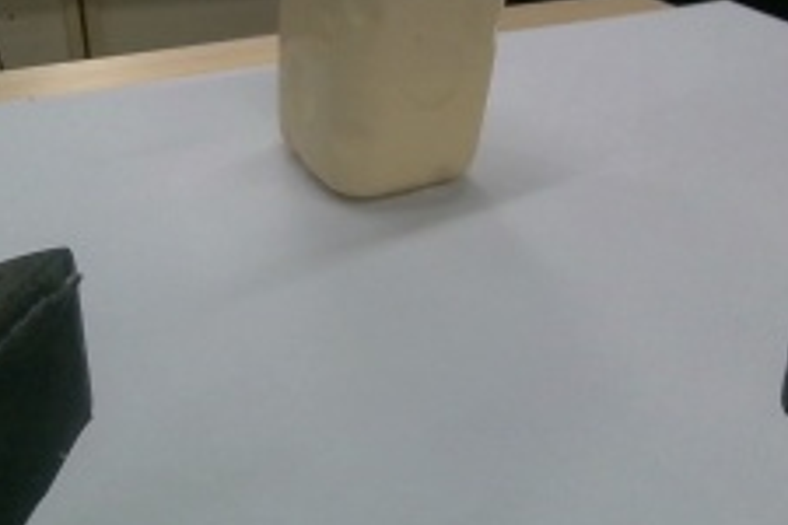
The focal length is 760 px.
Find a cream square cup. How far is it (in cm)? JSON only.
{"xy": [390, 19], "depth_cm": 29.7}
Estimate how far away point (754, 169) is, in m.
0.411
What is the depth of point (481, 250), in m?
0.325
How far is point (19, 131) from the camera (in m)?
0.382
